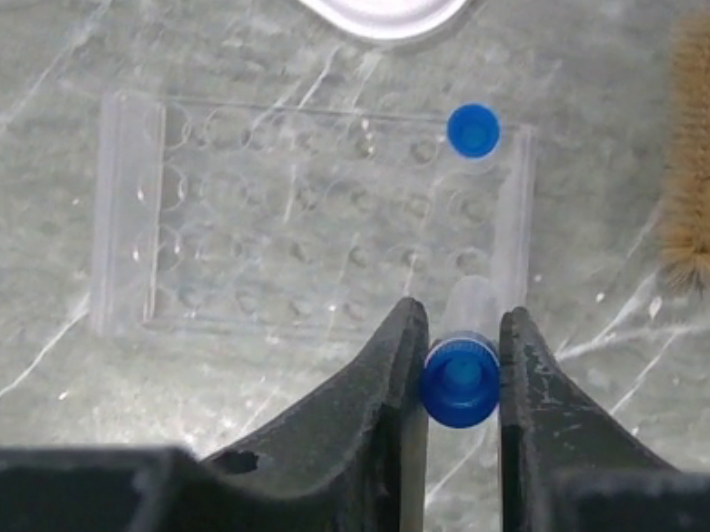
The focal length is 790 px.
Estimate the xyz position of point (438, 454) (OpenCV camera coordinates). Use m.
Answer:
(0.031, 0.067, 0.281)

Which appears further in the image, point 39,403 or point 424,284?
point 39,403

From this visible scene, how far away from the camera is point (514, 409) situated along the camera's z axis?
0.302 ft

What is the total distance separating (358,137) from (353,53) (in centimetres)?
2.9

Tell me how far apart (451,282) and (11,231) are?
0.154 metres

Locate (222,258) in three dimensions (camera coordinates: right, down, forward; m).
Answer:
(-0.044, -0.003, 0.287)

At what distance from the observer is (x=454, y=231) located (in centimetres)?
27.3

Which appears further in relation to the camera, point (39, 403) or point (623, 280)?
point (39, 403)

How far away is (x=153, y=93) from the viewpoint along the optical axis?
0.286m

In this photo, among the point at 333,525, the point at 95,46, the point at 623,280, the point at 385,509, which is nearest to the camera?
the point at 333,525

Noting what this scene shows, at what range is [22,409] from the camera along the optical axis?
0.991 ft

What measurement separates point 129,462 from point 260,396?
0.835 ft

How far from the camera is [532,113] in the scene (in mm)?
266

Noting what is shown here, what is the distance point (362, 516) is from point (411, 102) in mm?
218

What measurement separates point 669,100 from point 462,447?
14.3cm

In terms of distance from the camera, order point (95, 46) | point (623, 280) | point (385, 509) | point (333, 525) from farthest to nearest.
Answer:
point (95, 46)
point (623, 280)
point (385, 509)
point (333, 525)

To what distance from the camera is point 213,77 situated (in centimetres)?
28.2

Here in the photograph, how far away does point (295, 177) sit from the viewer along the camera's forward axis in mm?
280

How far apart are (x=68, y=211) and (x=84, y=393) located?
6.4 cm

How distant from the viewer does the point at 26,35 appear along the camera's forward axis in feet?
0.955

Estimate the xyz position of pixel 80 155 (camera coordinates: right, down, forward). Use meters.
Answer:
(-0.093, -0.039, 0.292)

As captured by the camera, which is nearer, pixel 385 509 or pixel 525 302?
pixel 385 509

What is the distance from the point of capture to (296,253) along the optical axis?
0.927 ft
